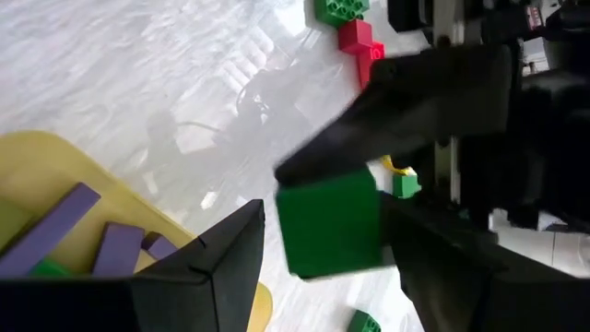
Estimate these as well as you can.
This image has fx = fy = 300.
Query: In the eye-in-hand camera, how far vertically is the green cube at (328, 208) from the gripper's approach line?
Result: up 0.008 m
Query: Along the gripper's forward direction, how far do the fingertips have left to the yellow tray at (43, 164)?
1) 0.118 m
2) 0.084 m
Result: 2)
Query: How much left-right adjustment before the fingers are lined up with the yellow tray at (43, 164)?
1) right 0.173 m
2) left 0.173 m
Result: 2)
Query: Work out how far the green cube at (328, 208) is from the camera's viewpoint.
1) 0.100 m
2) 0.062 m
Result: 1)
